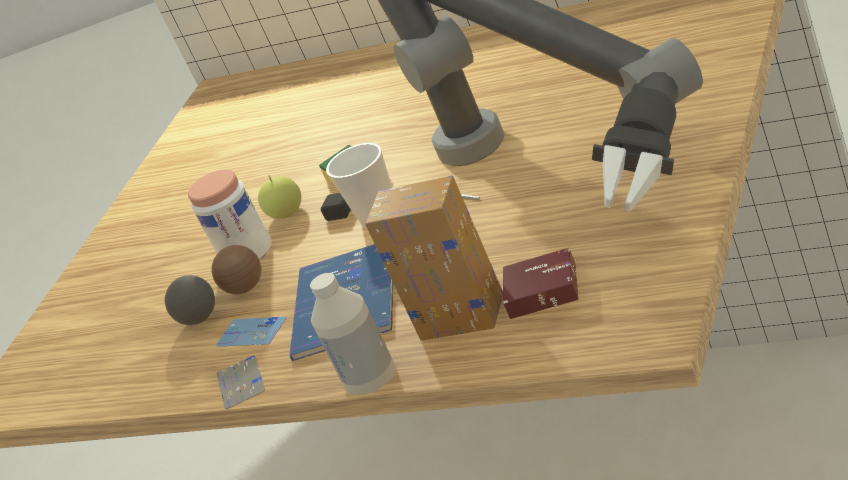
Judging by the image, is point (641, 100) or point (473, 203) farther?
point (473, 203)

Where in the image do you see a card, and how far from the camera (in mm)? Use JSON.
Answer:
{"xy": [240, 382], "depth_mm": 1975}

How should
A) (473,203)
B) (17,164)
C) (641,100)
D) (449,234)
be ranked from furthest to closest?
(17,164) > (473,203) > (641,100) > (449,234)

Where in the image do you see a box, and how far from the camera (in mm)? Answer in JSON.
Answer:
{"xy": [435, 258], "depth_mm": 1825}

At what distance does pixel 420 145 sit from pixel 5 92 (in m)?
3.272

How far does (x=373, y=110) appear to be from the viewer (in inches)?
96.76

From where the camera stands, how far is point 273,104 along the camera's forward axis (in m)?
2.612

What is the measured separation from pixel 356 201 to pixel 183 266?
0.302 m

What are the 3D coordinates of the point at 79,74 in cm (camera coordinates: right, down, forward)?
(-111.1, -53.4, 513.9)

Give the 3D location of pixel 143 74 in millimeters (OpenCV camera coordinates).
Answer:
(-868, -512, 4934)

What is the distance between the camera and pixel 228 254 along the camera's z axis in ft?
6.941

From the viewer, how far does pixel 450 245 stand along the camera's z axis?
1.809 m

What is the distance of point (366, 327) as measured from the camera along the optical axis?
1825 millimetres

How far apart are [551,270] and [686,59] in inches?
13.31

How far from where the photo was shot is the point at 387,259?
1840 millimetres

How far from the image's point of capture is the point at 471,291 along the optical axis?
6.046 ft

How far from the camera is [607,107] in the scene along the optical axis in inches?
86.49

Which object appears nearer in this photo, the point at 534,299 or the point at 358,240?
the point at 534,299

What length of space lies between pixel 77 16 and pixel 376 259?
143.89 inches
